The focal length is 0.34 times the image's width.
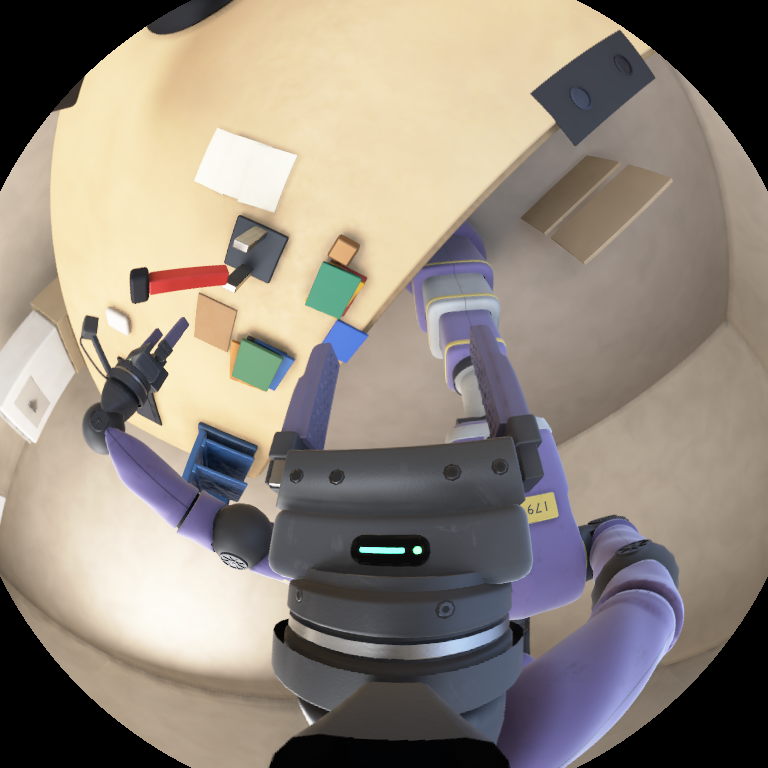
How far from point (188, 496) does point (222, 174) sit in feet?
1.86

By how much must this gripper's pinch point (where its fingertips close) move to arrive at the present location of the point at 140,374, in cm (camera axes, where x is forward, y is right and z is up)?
(9.4, -31.3, -0.7)

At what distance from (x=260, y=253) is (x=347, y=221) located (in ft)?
0.66

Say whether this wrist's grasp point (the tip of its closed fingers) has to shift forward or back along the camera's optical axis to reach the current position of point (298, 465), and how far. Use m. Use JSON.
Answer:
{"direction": "back", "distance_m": 0.056}

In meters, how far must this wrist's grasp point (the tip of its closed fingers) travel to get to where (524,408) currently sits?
0.07

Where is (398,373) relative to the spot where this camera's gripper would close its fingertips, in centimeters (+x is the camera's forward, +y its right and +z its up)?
(166.9, 9.2, 5.4)

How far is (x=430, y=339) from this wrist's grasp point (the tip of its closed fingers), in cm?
60.5

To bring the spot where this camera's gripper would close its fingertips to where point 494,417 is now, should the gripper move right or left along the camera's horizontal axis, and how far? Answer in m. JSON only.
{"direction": "right", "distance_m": 0.032}

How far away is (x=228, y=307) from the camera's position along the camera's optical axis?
1.901 ft

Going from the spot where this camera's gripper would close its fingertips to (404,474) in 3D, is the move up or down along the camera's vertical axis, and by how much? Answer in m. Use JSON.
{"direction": "down", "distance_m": 0.043}

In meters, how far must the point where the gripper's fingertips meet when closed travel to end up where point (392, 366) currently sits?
1.62

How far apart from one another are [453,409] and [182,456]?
273.1 cm

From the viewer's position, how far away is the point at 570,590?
0.19 metres

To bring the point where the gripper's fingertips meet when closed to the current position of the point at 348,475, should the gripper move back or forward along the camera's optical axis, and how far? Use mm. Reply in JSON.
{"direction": "back", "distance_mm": 61}

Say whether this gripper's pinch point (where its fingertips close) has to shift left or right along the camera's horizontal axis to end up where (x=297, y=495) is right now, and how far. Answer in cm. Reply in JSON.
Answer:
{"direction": "left", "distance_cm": 3.3}

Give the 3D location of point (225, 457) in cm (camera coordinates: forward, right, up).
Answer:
(116.4, -84.5, -39.2)

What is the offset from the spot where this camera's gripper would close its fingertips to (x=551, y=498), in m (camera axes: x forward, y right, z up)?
(0.161, 0.229, -0.182)

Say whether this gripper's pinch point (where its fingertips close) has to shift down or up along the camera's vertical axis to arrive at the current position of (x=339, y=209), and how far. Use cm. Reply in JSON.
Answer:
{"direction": "up", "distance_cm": 31.8}

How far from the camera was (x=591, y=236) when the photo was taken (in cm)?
54.2

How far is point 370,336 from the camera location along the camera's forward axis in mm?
1557
